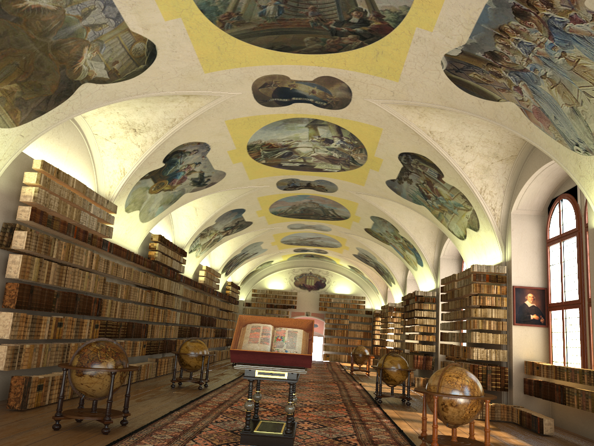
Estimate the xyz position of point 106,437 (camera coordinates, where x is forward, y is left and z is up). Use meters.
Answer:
(7.76, 2.87, -3.08)

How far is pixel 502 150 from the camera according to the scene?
502 inches

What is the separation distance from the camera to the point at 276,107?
13361 millimetres

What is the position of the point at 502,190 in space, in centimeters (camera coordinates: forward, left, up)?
(1354, -541, 113)

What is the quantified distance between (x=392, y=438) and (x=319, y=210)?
1564 centimetres

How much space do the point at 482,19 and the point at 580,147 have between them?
9.27 ft

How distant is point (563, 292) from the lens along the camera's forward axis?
1230 cm

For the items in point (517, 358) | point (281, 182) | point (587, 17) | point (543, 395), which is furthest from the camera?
point (281, 182)

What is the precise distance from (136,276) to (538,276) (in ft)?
37.7

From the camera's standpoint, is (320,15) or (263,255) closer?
(320,15)

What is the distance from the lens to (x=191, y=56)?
1057cm

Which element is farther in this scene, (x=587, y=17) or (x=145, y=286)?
(x=145, y=286)

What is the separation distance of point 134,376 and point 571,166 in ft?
40.9

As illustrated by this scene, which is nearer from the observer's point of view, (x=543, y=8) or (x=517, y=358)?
(x=543, y=8)

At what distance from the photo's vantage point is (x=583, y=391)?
995cm

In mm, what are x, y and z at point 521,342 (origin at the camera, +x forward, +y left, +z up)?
(12951, -5660, -2743)

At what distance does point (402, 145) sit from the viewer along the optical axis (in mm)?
14087

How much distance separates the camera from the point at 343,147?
1574cm

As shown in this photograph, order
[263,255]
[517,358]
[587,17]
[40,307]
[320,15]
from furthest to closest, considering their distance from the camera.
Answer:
[263,255]
[517,358]
[40,307]
[320,15]
[587,17]

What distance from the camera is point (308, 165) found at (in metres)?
17.8

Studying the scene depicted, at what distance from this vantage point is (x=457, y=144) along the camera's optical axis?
12.9m

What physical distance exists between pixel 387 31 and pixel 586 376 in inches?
297

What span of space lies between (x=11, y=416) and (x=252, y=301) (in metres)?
29.5
